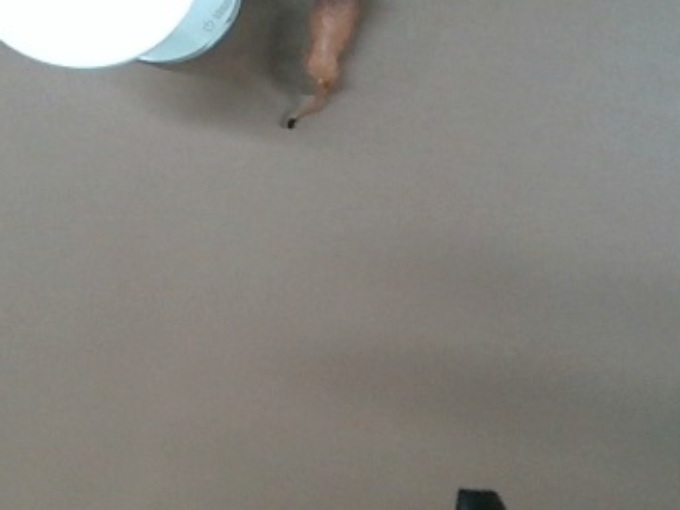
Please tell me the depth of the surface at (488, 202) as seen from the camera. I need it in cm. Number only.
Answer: 62.3
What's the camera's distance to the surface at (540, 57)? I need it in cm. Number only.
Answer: 60.4
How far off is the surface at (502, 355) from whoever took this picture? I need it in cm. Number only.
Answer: 64.7
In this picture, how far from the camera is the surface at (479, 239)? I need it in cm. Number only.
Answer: 62.8
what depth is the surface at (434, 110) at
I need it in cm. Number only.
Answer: 60.7
